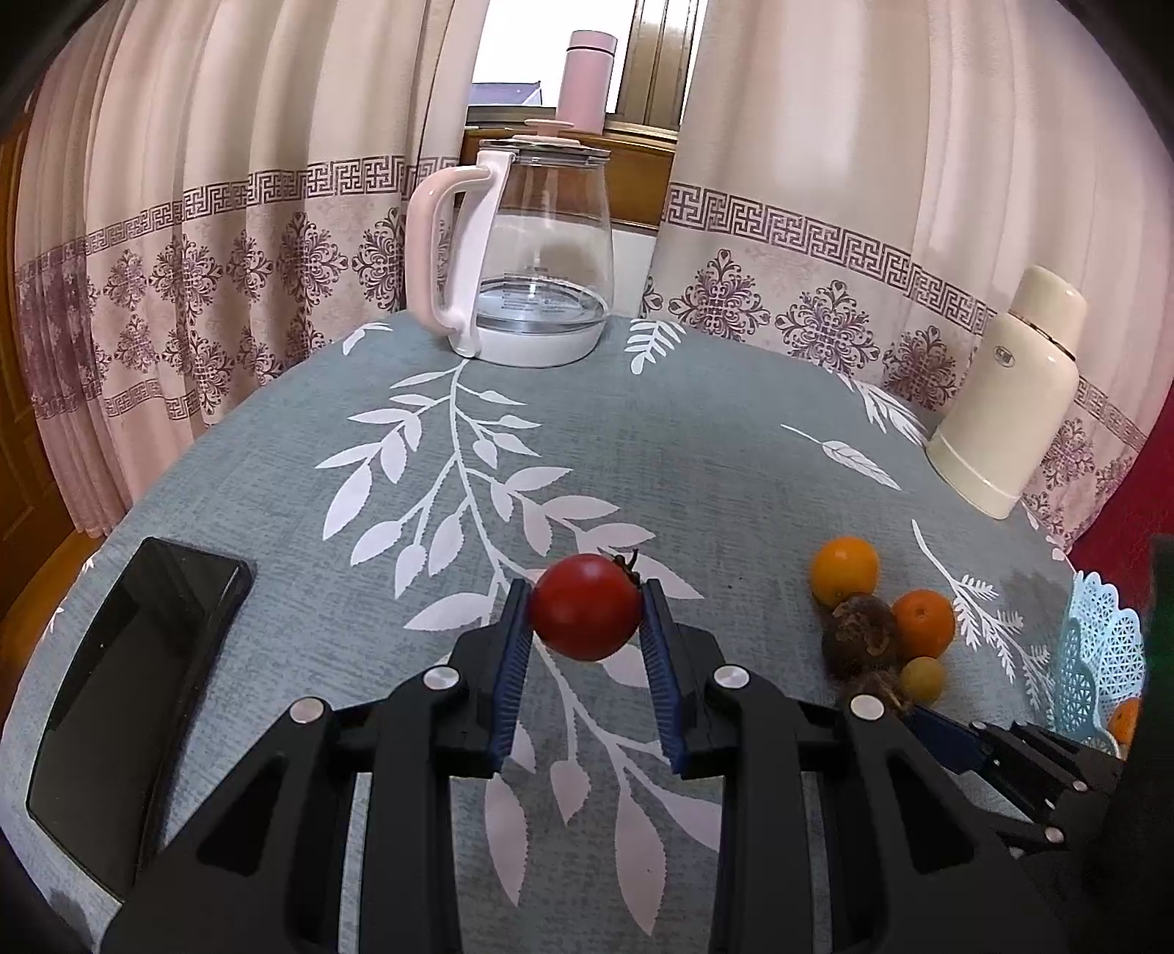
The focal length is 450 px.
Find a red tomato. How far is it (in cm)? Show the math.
Location: (585, 604)
Edge pixels: (546, 643), (626, 568)
Size in the image = sqrt((626 - 546)^2 + (643 - 568)^2) = 110 px
Real size: about 2.9 cm
Distance from the camera = focal length * real size / size in the image = 450 * 2.9 / 110 = 11.9 cm
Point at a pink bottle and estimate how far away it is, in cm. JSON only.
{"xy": [577, 114], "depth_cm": 43.1}
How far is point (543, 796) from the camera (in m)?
0.121
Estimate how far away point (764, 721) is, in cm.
6.5
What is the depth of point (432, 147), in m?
0.429
